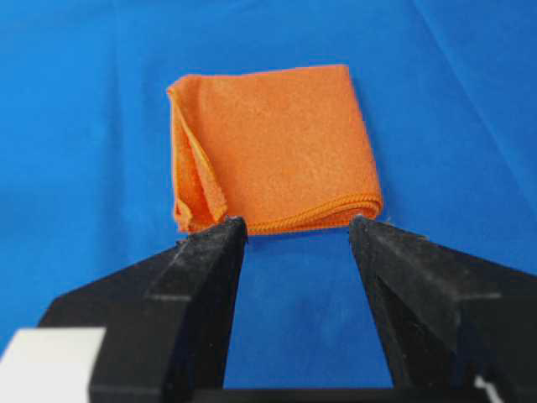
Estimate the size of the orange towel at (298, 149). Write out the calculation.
True size ≈ 14.0 cm
Edge pixels: (173, 158), (368, 145)
Size in the image = sqrt((368 - 173)^2 + (158 - 145)^2) = 195 px
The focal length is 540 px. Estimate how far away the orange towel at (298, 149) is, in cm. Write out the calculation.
Depth = focal length * true size / size in the image = 540 * 14.0 / 195 = 38.8 cm
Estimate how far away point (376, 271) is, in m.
0.131
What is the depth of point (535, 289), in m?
0.092
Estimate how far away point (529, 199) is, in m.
0.369
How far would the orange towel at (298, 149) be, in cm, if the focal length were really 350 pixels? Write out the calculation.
Depth = focal length * true size / size in the image = 350 * 14.0 / 195 = 25.1 cm
